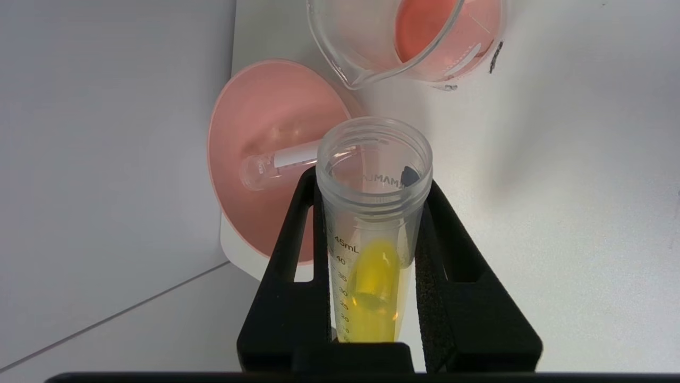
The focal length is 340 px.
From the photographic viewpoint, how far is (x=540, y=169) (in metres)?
0.228

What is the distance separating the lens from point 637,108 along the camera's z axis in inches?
7.67

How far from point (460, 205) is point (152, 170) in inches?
10.78

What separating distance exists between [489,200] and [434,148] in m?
0.055

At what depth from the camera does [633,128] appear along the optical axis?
0.198 meters

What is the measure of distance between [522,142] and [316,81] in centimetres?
14.4

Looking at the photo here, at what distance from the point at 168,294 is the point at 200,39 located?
10.62 inches

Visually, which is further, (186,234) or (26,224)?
(186,234)

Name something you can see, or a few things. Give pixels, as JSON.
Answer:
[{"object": "empty clear tube", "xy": [281, 162]}]

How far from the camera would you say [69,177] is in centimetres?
26.1

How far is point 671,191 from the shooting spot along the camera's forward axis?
19.5cm

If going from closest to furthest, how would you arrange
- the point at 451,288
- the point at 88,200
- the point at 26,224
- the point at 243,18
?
the point at 451,288
the point at 26,224
the point at 88,200
the point at 243,18

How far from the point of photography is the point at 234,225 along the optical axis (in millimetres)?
287

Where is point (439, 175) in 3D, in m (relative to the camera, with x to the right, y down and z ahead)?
(0.080, -0.010, 0.266)

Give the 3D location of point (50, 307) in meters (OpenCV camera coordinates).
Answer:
(-0.234, 0.097, 0.278)

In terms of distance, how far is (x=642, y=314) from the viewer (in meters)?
0.215

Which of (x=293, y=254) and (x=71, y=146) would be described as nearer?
(x=293, y=254)

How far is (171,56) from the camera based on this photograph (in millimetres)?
298
